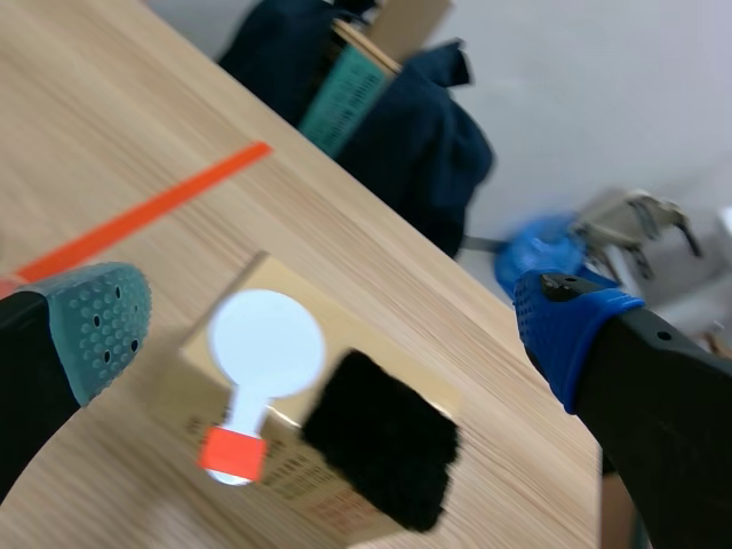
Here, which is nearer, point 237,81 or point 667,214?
point 237,81

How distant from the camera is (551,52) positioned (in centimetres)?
119.1

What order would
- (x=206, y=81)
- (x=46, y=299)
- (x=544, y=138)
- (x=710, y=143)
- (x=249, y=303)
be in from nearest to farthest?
(x=46, y=299)
(x=249, y=303)
(x=206, y=81)
(x=544, y=138)
(x=710, y=143)

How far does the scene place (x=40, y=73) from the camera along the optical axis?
1.396ft

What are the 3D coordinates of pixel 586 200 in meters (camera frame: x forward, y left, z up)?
(1.827, -0.873, 0.292)

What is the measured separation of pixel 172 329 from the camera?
35.0 centimetres

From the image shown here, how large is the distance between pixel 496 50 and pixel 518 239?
0.91 meters

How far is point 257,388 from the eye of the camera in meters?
0.25

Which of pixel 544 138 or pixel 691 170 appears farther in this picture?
pixel 691 170

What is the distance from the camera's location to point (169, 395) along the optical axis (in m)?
0.27

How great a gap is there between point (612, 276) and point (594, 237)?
0.19m

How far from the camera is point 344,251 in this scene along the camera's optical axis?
1.625 feet

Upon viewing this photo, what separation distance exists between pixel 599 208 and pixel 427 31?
155.3cm

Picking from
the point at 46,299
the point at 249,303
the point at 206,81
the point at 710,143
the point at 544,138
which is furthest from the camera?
the point at 710,143

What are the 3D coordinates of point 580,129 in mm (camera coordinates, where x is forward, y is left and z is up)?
(1469, -685, 470)

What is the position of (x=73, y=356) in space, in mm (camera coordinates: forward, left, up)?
(84, 57, -16)

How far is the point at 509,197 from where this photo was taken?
1.71m

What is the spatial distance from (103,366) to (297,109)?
58.1 centimetres

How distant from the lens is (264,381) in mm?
252

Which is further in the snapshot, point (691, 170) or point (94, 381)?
point (691, 170)

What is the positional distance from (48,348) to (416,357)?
405mm

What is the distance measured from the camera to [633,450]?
77 mm
